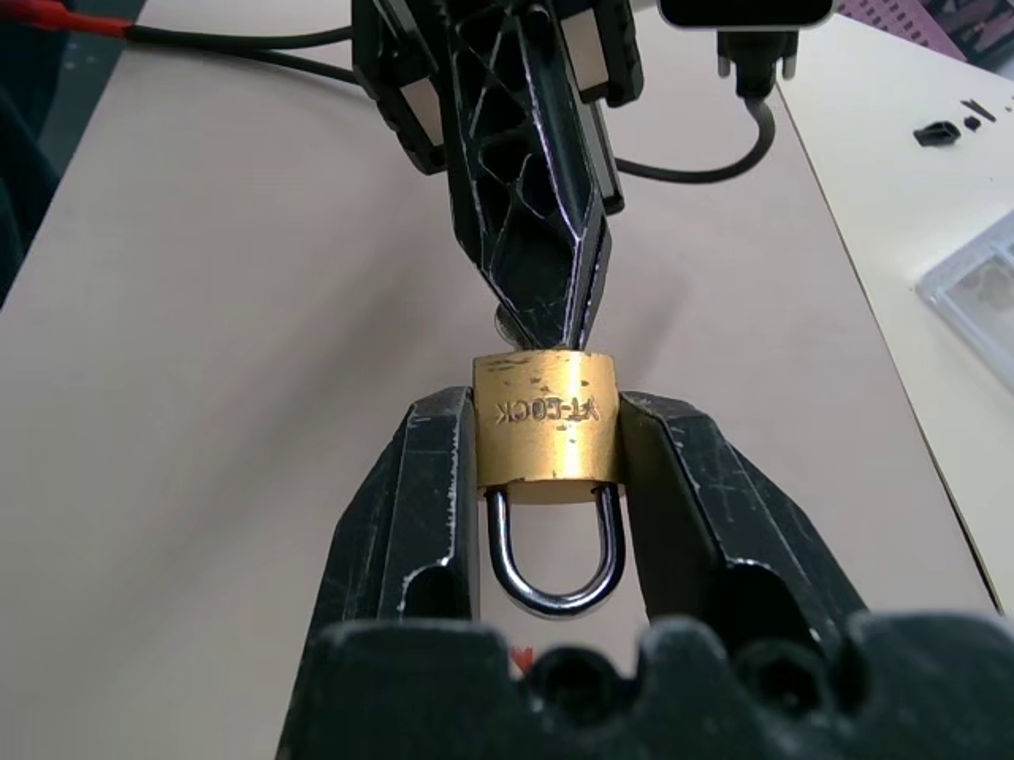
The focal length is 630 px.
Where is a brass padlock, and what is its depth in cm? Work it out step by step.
Location: (547, 404)
Opposite edges: (544, 352), (556, 616)
Size in pixels = sqrt((556 - 544)**2 + (616 - 352)**2) = 264 px
Real size ~ 4.1 cm
Distance from the camera = focal length * real size / size in pixels = 630 * 4.1 / 264 = 9.8 cm
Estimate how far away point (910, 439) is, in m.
0.30
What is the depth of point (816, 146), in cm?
41.8
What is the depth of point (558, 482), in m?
0.09
